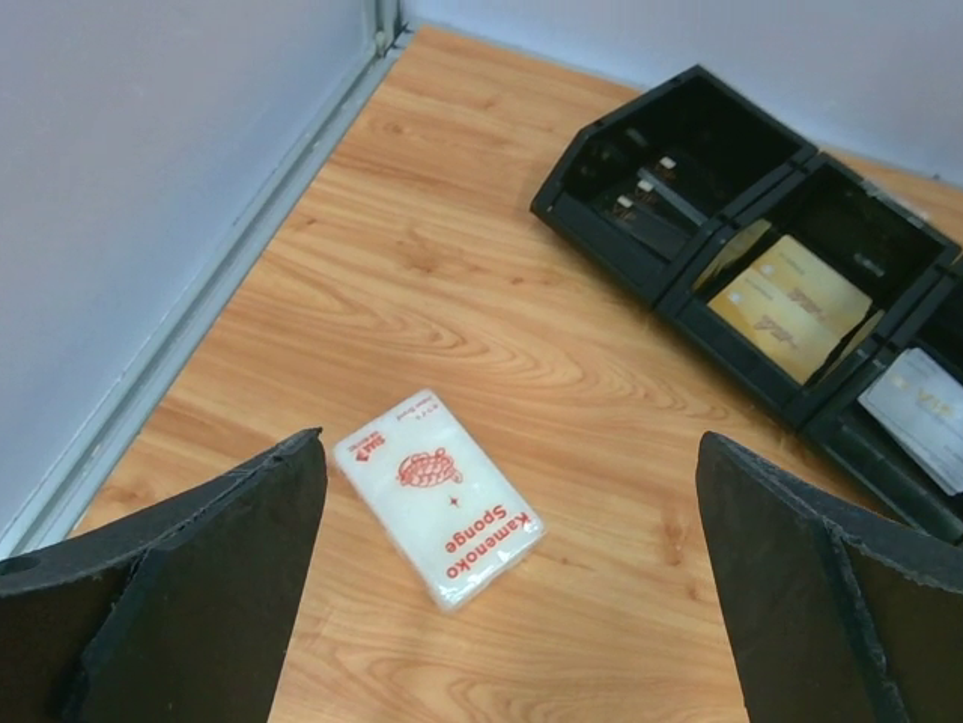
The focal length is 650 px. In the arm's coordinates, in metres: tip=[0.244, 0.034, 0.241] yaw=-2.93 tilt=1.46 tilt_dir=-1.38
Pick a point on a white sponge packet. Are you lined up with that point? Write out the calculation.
White sponge packet: at (438, 497)
Where the gripper would land, going straight down: (458, 636)
Error right in the picture ≈ -0.016 m
Error up in the picture ≈ 0.066 m
Picture right, in the arm's axes = (cos(yaw), sin(yaw)) = (cos(-2.93), sin(-2.93)) = (-0.978, -0.210)
Picture up, in the arm's axes = (-sin(yaw), cos(yaw)) = (0.210, -0.978)
Move = error right × picture right + error up × picture up = -0.016 × (-0.978, -0.210) + 0.066 × (0.210, -0.978) = (0.030, -0.061) m
Target = tip + move = (0.244, 0.034) + (0.030, -0.061) = (0.274, -0.027) m
Distance to move = √(0.030² + (-0.061)²) = 0.068 m
Lined up (within 0.02 m)? 0.068 ≥ 0.02, so no
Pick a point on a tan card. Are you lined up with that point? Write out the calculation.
Tan card: at (787, 302)
Where the gripper would land, going straight down: (458, 636)
Error right in the picture ≈ 0.234 m
Error up in the picture ≈ 0.238 m
Picture right, in the arm's axes = (cos(yaw), sin(yaw)) = (cos(-2.93), sin(-2.93)) = (-0.978, -0.210)
Picture up, in the arm's axes = (-sin(yaw), cos(yaw)) = (0.210, -0.978)
Move = error right × picture right + error up × picture up = 0.234 × (-0.978, -0.210) + 0.238 × (0.210, -0.978) = (-0.179, -0.282) m
Target = tip + move = (0.244, 0.034) + (-0.179, -0.282) = (0.065, -0.248) m
Distance to move = √((-0.179)² + (-0.282)²) = 0.334 m
Lined up (within 0.02 m)? 0.334 ≥ 0.02, so no
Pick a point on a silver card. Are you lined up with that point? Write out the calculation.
Silver card: at (933, 422)
Where the gripper would land, going straight down: (458, 636)
Error right in the picture ≈ 0.318 m
Error up in the picture ≈ 0.141 m
Picture right, in the arm's axes = (cos(yaw), sin(yaw)) = (cos(-2.93), sin(-2.93)) = (-0.978, -0.210)
Picture up, in the arm's axes = (-sin(yaw), cos(yaw)) = (0.210, -0.978)
Move = error right × picture right + error up × picture up = 0.318 × (-0.978, -0.210) + 0.141 × (0.210, -0.978) = (-0.281, -0.205) m
Target = tip + move = (0.244, 0.034) + (-0.281, -0.205) = (-0.037, -0.171) m
Distance to move = √((-0.281)² + (-0.205)²) = 0.348 m
Lined up (within 0.02 m)? 0.348 ≥ 0.02, so no
